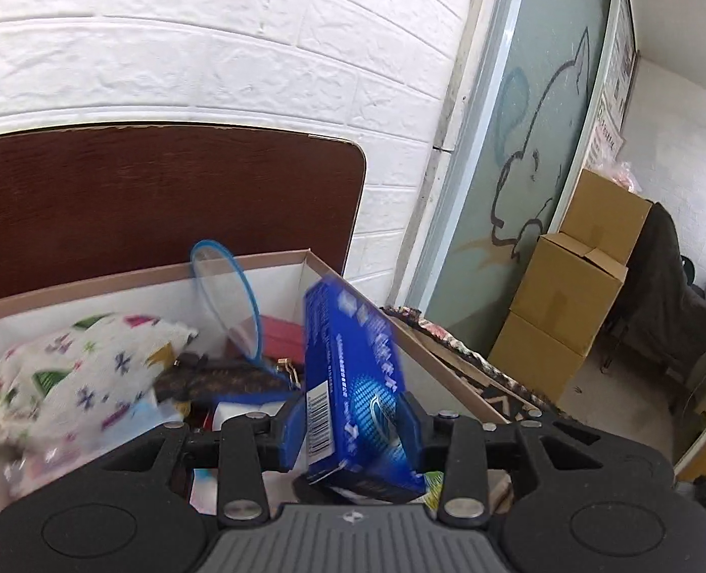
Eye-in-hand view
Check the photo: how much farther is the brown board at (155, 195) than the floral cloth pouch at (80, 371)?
The brown board at (155, 195) is farther by 102 mm.

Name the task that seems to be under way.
Moving a blue box with a gripper

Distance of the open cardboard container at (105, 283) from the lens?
Roughly 239 mm.

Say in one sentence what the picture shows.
A black two-fingered gripper is holding a blue package above a container of mixed items in a room with a white brick-patterned wall.

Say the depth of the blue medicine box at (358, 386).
Estimated at 147 mm.

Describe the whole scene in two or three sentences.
A black gripper holds a blue box with a barcode over an open box of assorted items, including a floral cloth bundle and a blue-rimmed round object. Behind it are a dark brown board and a white brick-patterned wall. On the right, brown cardboard boxes are stacked near a greenish panel with a line drawing on it.

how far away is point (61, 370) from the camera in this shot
The camera is 150 mm from point (61, 370).

